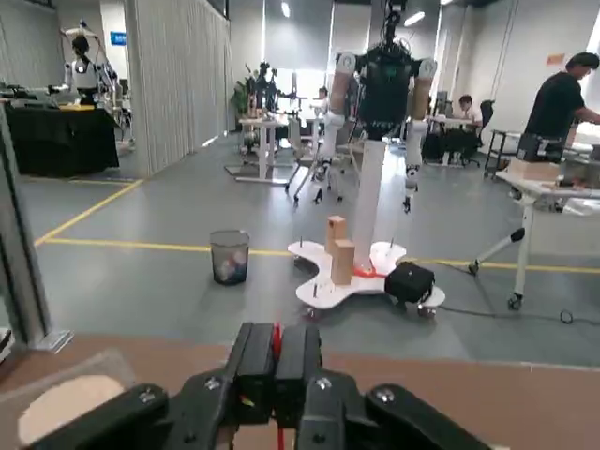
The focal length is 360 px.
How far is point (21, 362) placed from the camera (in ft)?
1.821

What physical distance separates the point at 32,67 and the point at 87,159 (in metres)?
3.263

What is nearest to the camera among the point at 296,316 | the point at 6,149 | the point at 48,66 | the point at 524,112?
the point at 6,149

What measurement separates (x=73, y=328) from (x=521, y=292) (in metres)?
2.470

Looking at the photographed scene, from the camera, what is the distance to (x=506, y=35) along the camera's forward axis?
6072 millimetres

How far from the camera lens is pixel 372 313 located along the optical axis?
205.3 centimetres

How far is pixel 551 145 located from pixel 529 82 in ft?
15.309

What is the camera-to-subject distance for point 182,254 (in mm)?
2582

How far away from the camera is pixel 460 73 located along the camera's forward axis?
6785 mm

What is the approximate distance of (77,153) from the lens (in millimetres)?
4076

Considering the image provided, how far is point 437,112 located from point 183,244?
5326 millimetres

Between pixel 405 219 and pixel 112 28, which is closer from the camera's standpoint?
pixel 405 219

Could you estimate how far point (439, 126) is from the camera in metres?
6.268

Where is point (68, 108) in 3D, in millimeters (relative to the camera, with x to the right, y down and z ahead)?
(-2577, -1329, 3957)

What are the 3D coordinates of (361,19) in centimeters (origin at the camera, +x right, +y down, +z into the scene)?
(102.1, -366.4, 629.0)

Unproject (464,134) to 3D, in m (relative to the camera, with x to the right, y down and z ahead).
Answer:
(2.685, -1.569, 5.998)

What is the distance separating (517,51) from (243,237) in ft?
20.131

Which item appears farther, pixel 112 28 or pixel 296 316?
pixel 112 28

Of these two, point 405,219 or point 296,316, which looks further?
point 405,219

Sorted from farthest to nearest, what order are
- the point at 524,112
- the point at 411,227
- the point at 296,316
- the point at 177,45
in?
the point at 524,112
the point at 177,45
the point at 411,227
the point at 296,316

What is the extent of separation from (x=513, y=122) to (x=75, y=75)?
266.06 inches

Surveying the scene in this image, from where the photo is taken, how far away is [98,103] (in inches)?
201.62

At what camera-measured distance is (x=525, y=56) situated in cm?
581.4
